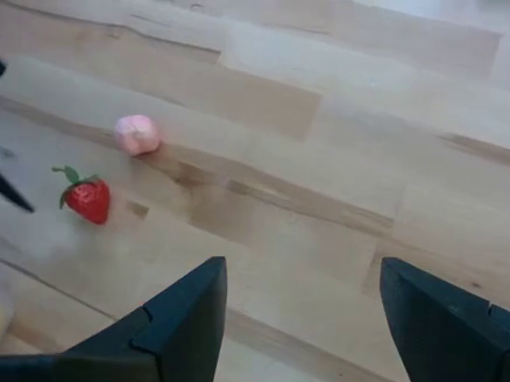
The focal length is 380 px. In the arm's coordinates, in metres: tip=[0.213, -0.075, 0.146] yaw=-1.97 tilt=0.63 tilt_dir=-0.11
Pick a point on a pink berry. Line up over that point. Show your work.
Pink berry: pixel (137, 135)
Where the gripper would land: (340, 290)
Error right in the picture ≈ -0.146 m
Error up in the picture ≈ 0.113 m
Picture right, in the arm's axes = (cos(yaw), sin(yaw)) = (cos(-1.97), sin(-1.97)) = (-0.389, -0.921)
Picture up, in the arm's axes = (-sin(yaw), cos(yaw)) = (0.921, -0.389)
Move = error right * picture right + error up * picture up = -0.146 * (-0.389, -0.921) + 0.113 * (0.921, -0.389) = (0.161, 0.091) m
Goal = tip + move = (0.213, -0.075) + (0.161, 0.091) = (0.374, 0.016) m
Length of the move = sqrt(0.161^2 + 0.091^2) = 0.185 m
Lined up before the move (within 0.02 m)? 0.185 >= 0.02, so no
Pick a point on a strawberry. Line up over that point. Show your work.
Strawberry: pixel (86, 196)
Where the gripper would land: (340, 290)
Error right in the picture ≈ -0.186 m
Error up in the picture ≈ 0.069 m
Picture right, in the arm's axes = (cos(yaw), sin(yaw)) = (cos(-1.97), sin(-1.97)) = (-0.389, -0.921)
Picture up, in the arm's axes = (-sin(yaw), cos(yaw)) = (0.921, -0.389)
Move = error right * picture right + error up * picture up = -0.186 * (-0.389, -0.921) + 0.069 * (0.921, -0.389) = (0.136, 0.144) m
Goal = tip + move = (0.213, -0.075) + (0.136, 0.144) = (0.349, 0.069) m
Length of the move = sqrt(0.136^2 + 0.144^2) = 0.198 m
Lined up before the move (within 0.02 m)? 0.198 >= 0.02, so no
